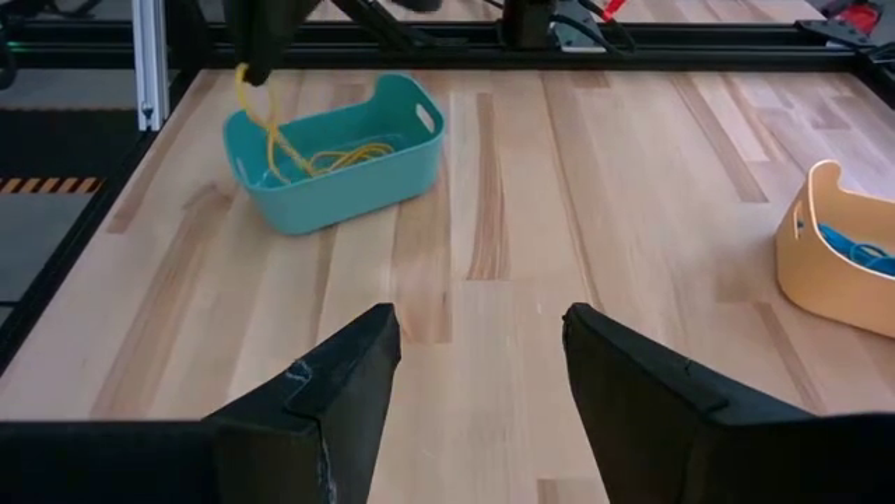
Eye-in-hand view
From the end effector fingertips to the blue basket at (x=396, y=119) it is 32.4cm.
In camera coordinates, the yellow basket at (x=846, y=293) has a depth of 27.3cm.
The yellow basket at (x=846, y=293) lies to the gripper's right.
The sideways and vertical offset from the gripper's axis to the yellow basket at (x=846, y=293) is 23.3cm to the right and 6.6cm down.
